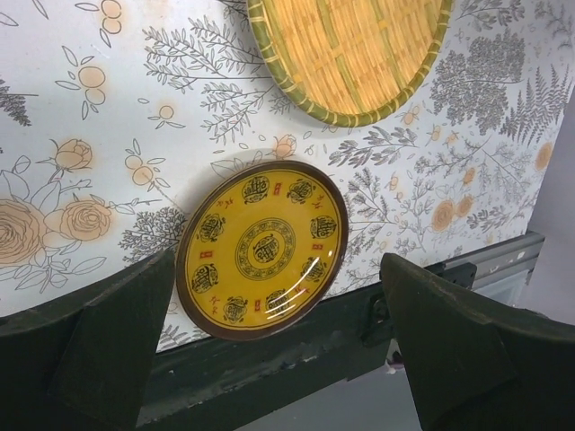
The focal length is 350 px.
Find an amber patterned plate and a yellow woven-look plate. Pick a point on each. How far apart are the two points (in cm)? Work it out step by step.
Amber patterned plate: at (262, 247), depth ≈ 28.3 cm
Yellow woven-look plate: at (350, 60), depth ≈ 25.7 cm
Difference in the image plane ≈ 15.4 cm
Depth difference = 28.3 - 25.7 = 2.6 cm
Straight-line distance = sqrt(difference in the image plane^2 + depth difference^2) = sqrt(15.4^2 + 2.6^2) = 15.6 cm
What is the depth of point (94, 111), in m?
0.20
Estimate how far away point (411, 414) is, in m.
0.56
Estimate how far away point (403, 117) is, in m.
0.32
